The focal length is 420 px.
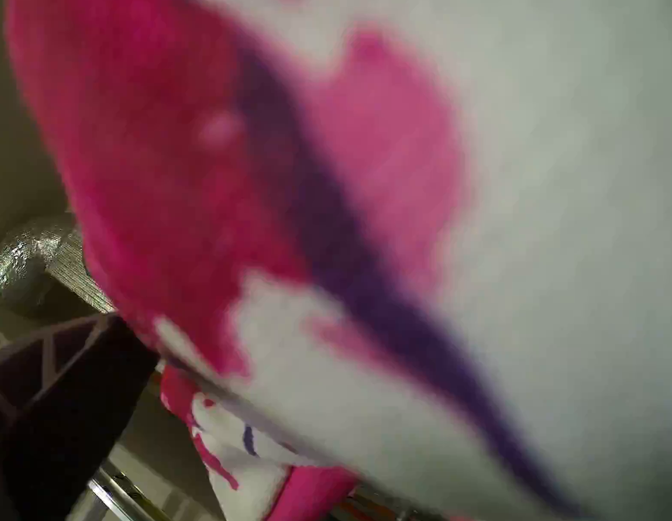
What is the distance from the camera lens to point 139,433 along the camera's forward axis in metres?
1.57

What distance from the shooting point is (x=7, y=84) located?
5.427ft

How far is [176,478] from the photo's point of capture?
4.662ft

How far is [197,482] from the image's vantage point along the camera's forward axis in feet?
4.86

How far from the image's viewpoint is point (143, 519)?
109.2cm

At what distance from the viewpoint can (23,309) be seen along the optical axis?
6.400ft

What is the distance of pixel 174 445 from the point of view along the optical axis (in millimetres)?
1668
